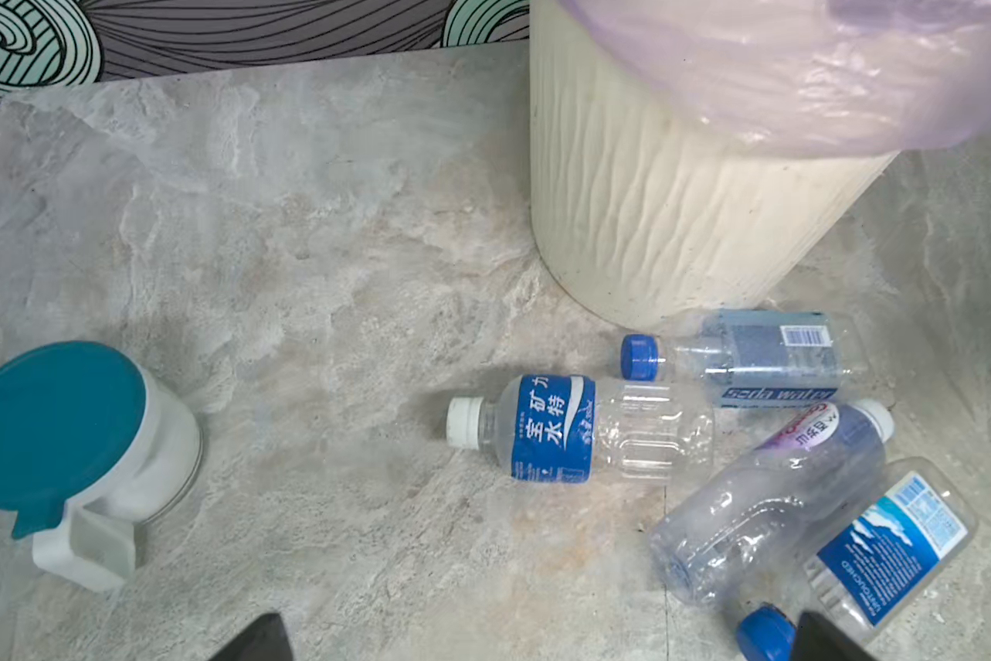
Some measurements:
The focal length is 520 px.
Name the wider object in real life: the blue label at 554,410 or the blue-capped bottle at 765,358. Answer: blue-capped bottle
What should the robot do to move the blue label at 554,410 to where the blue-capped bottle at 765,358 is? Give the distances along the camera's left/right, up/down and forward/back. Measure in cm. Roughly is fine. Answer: right by 14, up by 3, forward by 4
